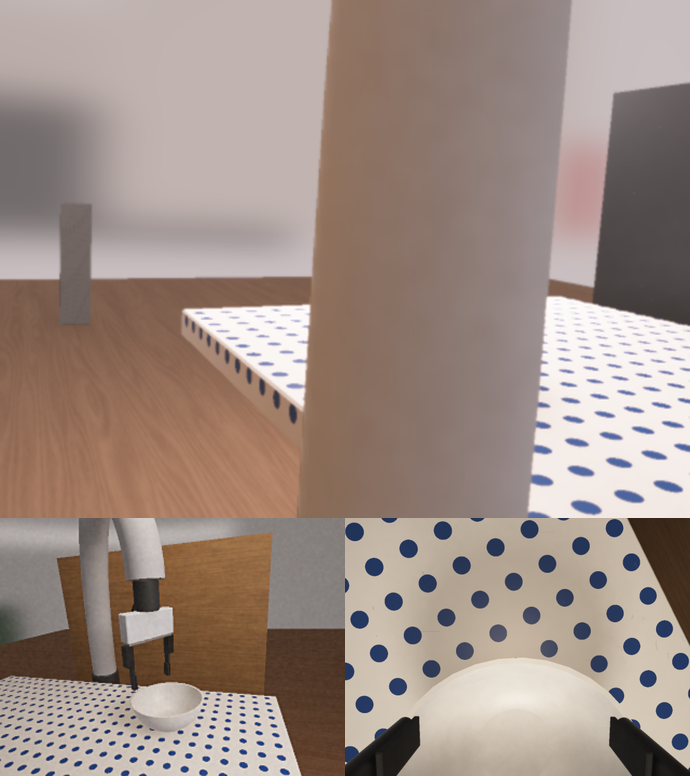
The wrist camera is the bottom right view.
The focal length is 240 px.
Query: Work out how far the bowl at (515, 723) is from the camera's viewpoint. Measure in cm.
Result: 19.4 cm
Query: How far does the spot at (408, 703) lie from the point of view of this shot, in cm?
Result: 19.5 cm
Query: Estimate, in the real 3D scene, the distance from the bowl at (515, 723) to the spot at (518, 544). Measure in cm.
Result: 14.2 cm
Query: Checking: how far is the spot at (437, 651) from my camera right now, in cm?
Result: 19.3 cm
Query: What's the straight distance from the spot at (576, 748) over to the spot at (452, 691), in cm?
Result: 10.6 cm
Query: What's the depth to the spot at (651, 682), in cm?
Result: 20.0 cm
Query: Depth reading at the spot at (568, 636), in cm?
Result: 19.6 cm
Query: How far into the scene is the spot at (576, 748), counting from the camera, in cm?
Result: 18.9 cm
